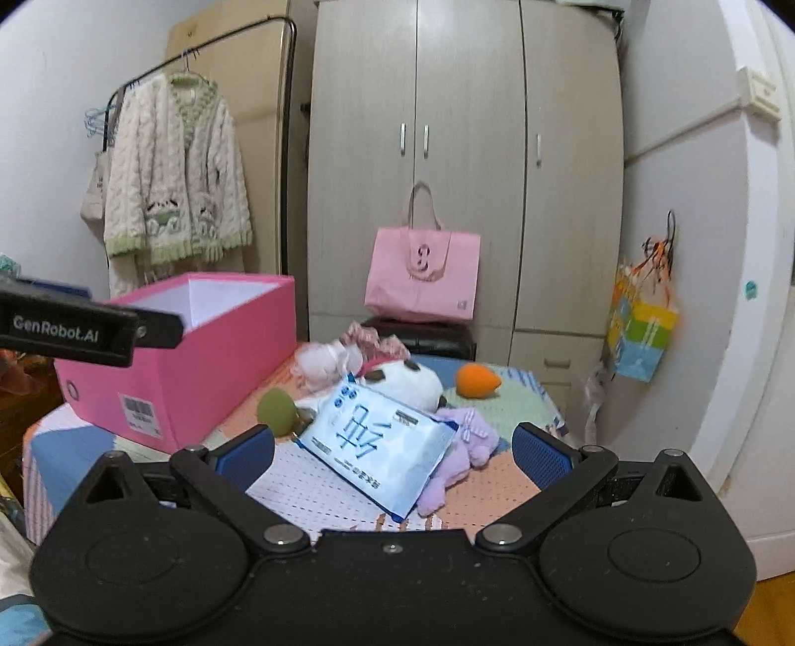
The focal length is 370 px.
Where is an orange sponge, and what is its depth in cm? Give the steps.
Position in the image: (476, 382)
Endpoints: (455, 380), (501, 380)
Size in the image = 501 - 455 = 46 px
Physical size ≈ 5.4 cm
Depth = focal length * physical size / size in the image = 370 * 5.4 / 46 = 43.4 cm
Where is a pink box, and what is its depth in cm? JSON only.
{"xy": [164, 402], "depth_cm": 26.7}
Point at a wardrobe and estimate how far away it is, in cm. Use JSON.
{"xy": [492, 102], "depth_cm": 95.9}
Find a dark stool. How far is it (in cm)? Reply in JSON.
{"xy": [437, 339], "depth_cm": 102.9}
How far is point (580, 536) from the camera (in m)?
0.051
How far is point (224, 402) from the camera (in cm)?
35.5
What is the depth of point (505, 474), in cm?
30.3
